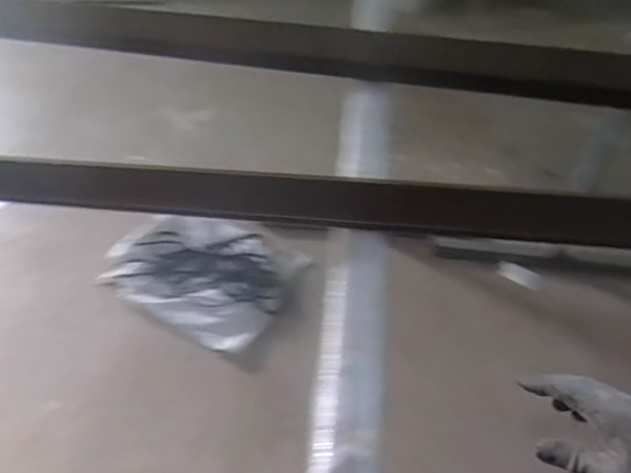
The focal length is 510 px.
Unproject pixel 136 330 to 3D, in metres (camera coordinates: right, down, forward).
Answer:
(-0.576, 0.301, 1.605)

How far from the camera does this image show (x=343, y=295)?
0.57m

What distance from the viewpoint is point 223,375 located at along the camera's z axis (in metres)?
1.49

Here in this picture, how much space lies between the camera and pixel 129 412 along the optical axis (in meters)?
1.40

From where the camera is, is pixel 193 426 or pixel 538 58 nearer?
pixel 538 58

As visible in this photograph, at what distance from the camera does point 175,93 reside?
6.224 feet

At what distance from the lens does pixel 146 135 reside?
6.606 ft

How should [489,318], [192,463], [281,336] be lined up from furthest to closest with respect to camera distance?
[489,318] → [281,336] → [192,463]

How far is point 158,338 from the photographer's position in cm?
156.2

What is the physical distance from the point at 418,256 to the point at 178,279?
0.82 metres

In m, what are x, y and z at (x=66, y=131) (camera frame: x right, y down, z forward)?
(-1.058, -0.446, 2.113)

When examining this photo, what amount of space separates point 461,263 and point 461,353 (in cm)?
29.3

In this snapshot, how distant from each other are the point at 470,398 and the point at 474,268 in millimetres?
501

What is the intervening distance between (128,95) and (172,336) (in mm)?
1014

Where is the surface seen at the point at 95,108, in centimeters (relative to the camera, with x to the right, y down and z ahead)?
(-90.6, -52.6, 205.0)

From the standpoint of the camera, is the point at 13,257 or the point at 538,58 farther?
the point at 13,257

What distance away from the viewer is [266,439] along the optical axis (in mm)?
1382

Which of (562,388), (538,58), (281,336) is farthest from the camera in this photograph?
(281,336)

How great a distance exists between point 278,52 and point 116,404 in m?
1.05

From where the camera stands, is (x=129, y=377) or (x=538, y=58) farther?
(x=129, y=377)

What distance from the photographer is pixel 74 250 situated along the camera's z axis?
1.81 metres

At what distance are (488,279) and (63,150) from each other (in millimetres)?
1786

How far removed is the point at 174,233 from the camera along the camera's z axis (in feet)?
5.87
